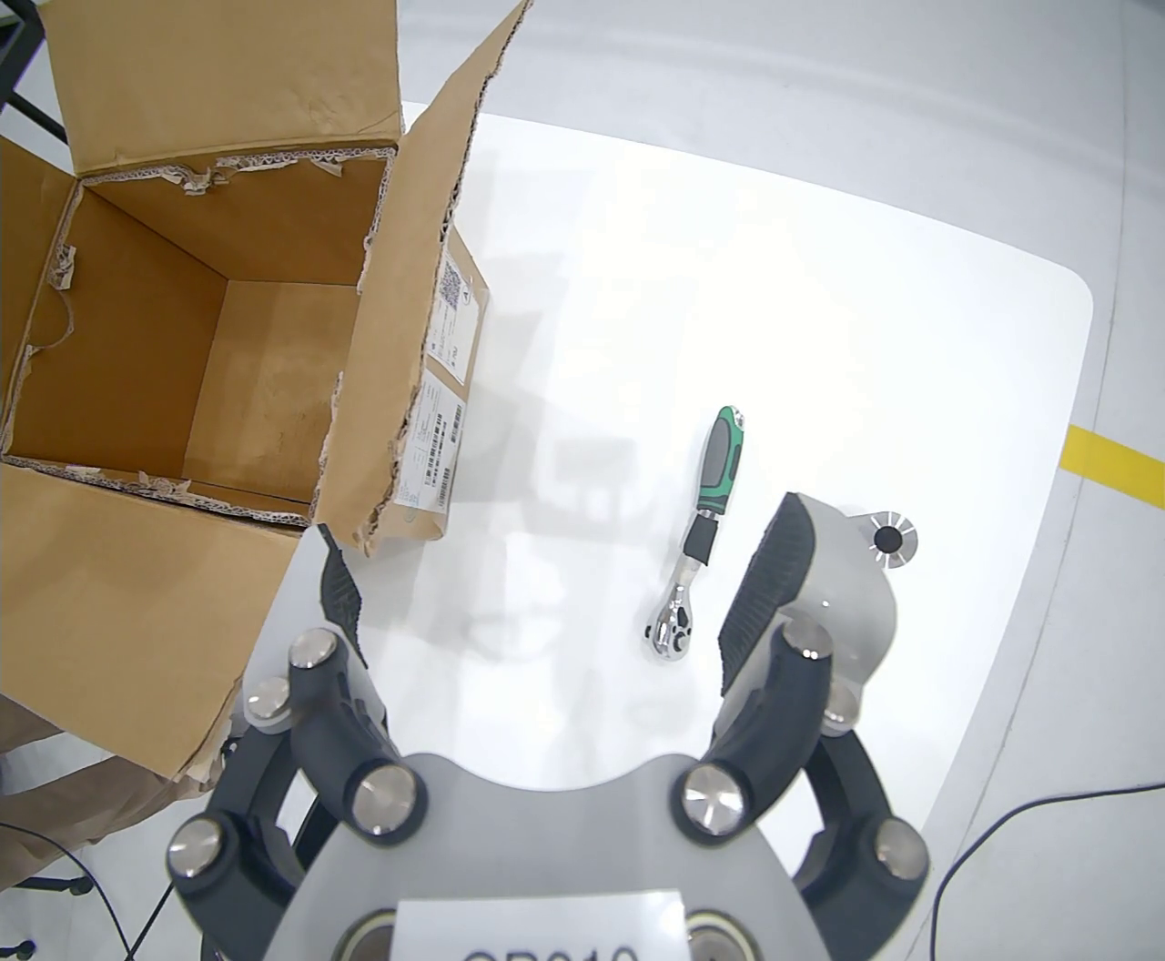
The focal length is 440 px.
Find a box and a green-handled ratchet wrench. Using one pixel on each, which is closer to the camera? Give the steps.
Box: pixel (244, 318), depth ≈ 43.3 cm
Green-handled ratchet wrench: pixel (669, 635), depth ≈ 33.9 cm
Comparison: 33.9 < 43.3
Closer to the camera: green-handled ratchet wrench
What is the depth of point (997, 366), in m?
0.34
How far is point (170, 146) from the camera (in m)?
0.28
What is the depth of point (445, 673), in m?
0.37
